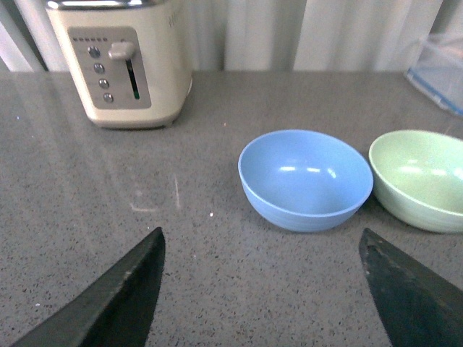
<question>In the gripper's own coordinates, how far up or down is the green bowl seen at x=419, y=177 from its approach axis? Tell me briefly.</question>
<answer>You'd move 10.0 cm down.</answer>
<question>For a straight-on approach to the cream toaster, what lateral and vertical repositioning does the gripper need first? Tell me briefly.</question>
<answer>Adjust 15.1 cm left and 1.5 cm up.</answer>
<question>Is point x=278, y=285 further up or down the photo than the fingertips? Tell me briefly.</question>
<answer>In the photo, point x=278, y=285 appears further down.</answer>
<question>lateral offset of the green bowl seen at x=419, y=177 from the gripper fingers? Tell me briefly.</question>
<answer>It comes to 21.5 cm right.</answer>
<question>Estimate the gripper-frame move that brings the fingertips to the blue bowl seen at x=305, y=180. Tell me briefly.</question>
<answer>Shift 7.8 cm right, 10.1 cm down and 21.2 cm forward.</answer>
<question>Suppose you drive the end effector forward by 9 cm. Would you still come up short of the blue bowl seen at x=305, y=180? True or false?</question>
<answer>true</answer>
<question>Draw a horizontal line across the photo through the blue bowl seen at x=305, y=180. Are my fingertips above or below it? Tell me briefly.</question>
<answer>In the photo, the fingertips are below the blue bowl seen at x=305, y=180.</answer>
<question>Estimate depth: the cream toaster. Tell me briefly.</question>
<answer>It's roughly 36.7 cm from the lens.</answer>
